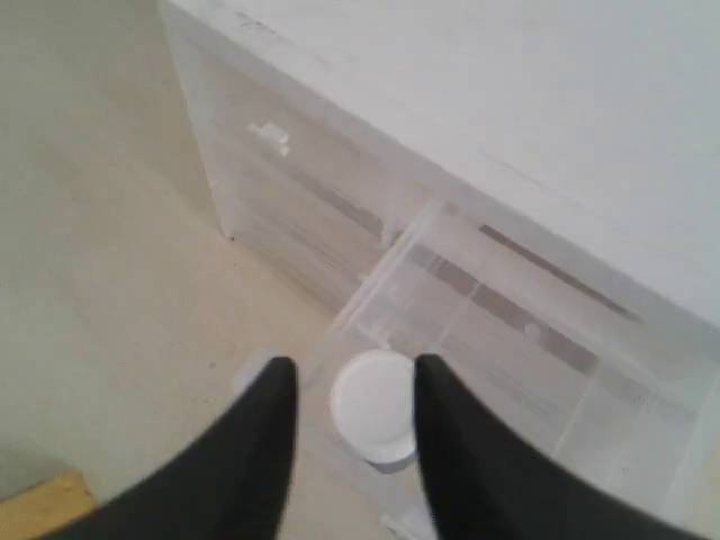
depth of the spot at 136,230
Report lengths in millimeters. 506 millimetres
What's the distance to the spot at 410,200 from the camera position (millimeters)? 274 millimetres
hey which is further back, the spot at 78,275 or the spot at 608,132 the spot at 78,275
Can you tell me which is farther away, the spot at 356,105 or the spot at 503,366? the spot at 503,366
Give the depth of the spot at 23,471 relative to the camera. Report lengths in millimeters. 387 millimetres
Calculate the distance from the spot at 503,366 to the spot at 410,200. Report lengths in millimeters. 128 millimetres
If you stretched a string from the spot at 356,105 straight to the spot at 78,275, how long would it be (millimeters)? 337 millimetres
